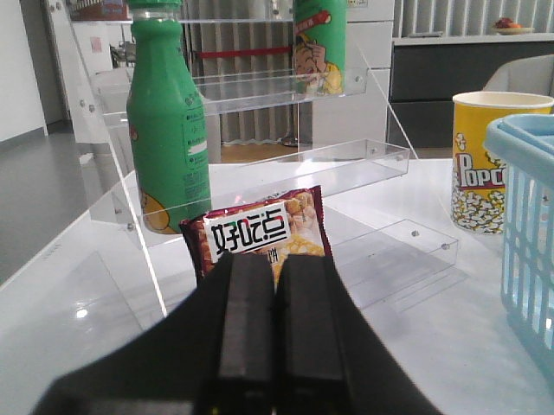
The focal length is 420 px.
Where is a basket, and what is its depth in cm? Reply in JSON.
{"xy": [520, 138], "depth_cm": 32.9}
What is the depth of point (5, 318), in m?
0.437
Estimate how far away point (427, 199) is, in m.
0.711
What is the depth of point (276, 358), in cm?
7.6
